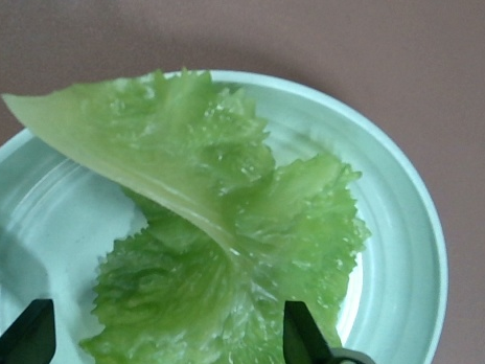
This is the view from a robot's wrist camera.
[INFO] the lettuce from fingertips, gripper axes: 0.028 m to the right, 0.044 m up, 0.026 m back
[INFO] range to the plate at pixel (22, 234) from gripper tips: 0.069 m
